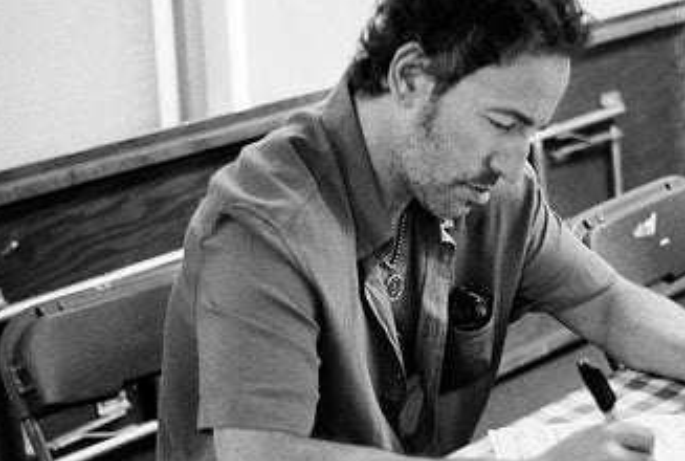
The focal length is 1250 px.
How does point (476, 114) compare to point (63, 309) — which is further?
point (63, 309)

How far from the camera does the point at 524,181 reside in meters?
2.03

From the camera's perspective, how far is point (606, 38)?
13.0ft

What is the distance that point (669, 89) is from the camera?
4185 mm

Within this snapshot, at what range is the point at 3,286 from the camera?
9.01ft

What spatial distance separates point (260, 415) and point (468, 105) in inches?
20.3

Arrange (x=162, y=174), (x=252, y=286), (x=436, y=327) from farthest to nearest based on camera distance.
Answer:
(x=162, y=174)
(x=436, y=327)
(x=252, y=286)

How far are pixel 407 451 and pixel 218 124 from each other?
4.28 ft

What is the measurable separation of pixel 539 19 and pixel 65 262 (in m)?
1.48

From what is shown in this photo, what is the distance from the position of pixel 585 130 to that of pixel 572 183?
0.17m

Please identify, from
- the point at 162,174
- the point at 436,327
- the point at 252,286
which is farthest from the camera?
the point at 162,174

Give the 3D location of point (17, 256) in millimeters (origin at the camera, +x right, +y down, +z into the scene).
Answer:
(-714, 59, 2761)

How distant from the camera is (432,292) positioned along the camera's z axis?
191 cm

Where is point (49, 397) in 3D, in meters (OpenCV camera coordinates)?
(-0.49, 0.28, 2.07)

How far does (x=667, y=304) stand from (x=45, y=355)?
3.33ft

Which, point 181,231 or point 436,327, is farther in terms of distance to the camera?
point 181,231

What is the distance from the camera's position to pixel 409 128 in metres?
1.74

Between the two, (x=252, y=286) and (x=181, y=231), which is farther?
(x=181, y=231)

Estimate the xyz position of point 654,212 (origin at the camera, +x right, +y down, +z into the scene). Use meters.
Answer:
(0.63, -0.04, 2.52)

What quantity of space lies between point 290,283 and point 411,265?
321mm

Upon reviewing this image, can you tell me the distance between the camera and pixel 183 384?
5.82 feet

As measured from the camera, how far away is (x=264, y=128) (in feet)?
10.1

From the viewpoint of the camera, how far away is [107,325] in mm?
2136
